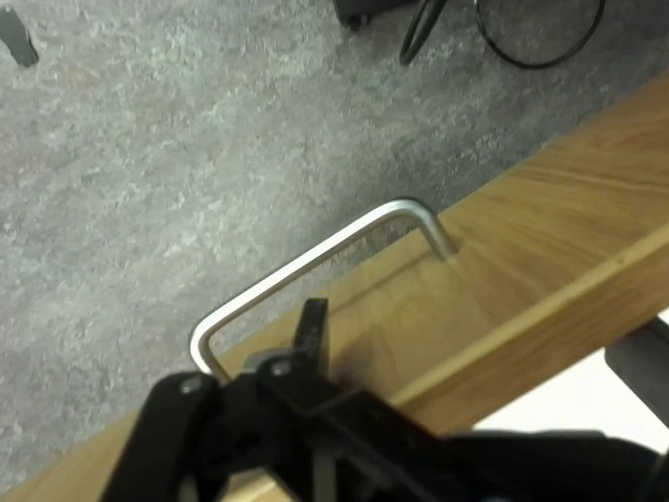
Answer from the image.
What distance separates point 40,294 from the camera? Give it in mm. 1007 mm.
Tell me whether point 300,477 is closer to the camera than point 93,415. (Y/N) Y.
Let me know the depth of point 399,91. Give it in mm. 923 mm.
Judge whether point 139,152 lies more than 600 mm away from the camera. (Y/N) Y.
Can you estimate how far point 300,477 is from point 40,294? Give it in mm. 1051 mm.
